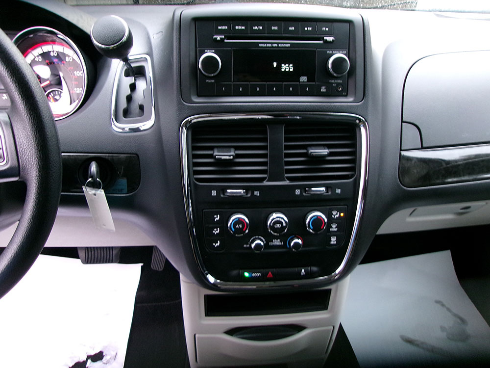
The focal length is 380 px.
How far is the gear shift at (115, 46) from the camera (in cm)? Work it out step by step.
Opposite edges: (97, 19), (134, 76)
Actual size ≈ 7.6 cm
Size in pixels = sqrt((134 - 97)^2 + (76 - 19)^2) = 68 px
Depth = focal length * actual size / size in pixels = 380 * 7.6 / 68 = 42.5 cm
